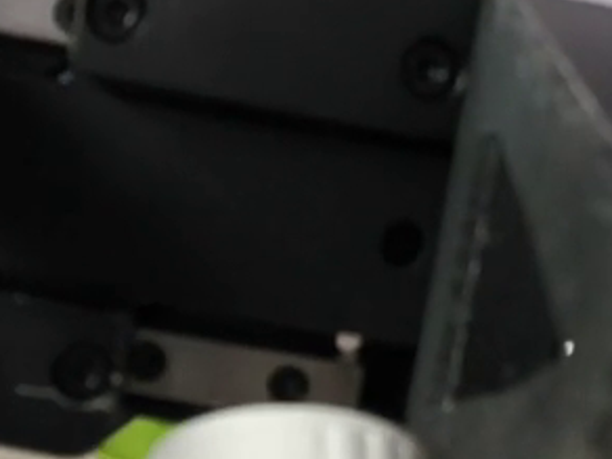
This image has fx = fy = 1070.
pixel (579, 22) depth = 11.3cm
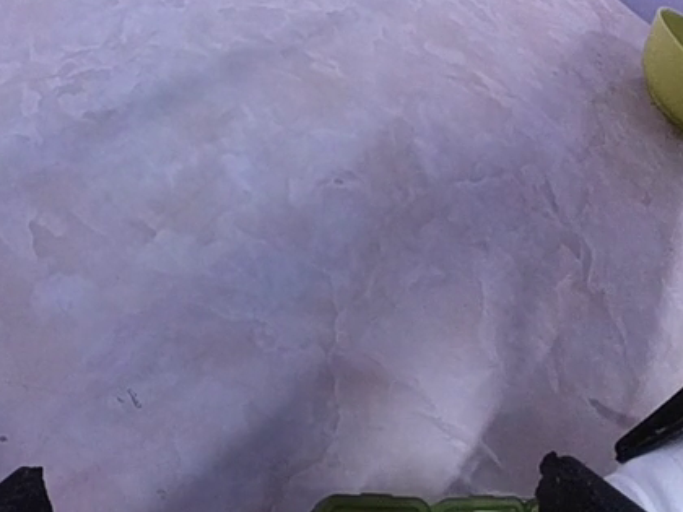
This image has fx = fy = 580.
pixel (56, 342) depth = 14.3cm
